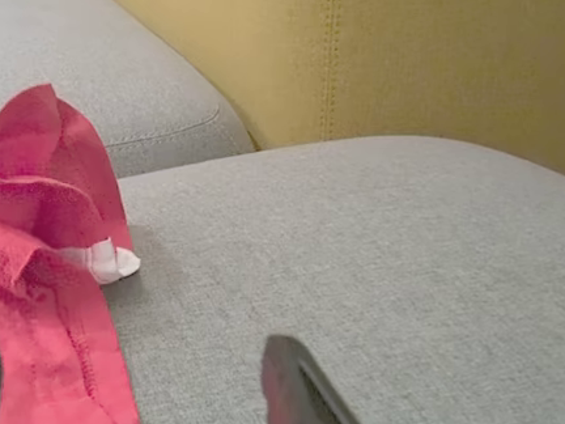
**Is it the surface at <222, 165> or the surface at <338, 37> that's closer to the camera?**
surface at <222, 165>

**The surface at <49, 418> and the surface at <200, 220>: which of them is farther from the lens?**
surface at <200, 220>

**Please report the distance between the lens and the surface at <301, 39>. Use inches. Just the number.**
22.3

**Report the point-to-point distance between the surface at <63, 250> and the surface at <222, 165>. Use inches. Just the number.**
7.5

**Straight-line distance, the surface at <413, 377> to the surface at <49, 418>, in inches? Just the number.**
4.8

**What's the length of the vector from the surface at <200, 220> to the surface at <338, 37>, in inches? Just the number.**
10.8

